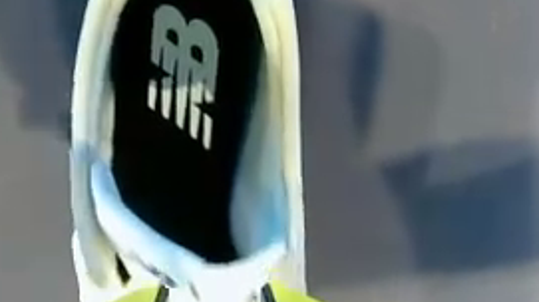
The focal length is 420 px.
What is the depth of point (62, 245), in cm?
23.4
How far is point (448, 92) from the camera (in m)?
0.230
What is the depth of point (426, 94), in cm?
22.9
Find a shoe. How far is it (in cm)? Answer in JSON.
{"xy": [187, 201], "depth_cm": 19.2}
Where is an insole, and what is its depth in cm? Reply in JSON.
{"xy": [187, 34], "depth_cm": 17.2}
